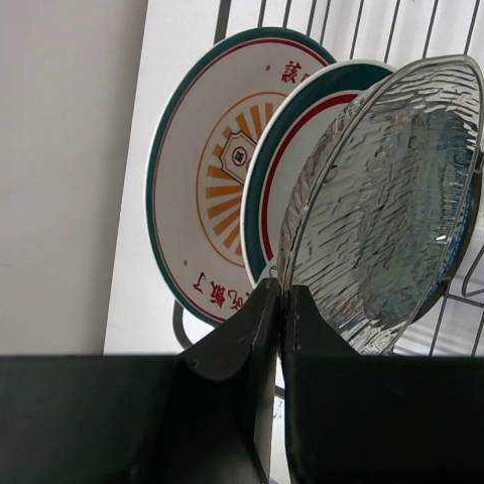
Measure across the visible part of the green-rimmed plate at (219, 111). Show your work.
Physical size ≈ 16.2 cm
Edges: (173, 294), (269, 28)
Apparent size = √((269 − 173)² + (294 − 28)²) = 283 px
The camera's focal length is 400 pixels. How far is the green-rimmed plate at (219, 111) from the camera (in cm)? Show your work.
Depth = focal length × physical size ÷ apparent size = 400 × 16.2 ÷ 283 = 22.9 cm
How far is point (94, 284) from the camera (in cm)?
51.6
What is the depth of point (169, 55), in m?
0.450
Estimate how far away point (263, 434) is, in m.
0.090
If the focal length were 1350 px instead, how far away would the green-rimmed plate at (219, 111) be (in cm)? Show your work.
Depth = focal length × physical size ÷ apparent size = 1350 × 16.2 ÷ 283 = 77.3 cm
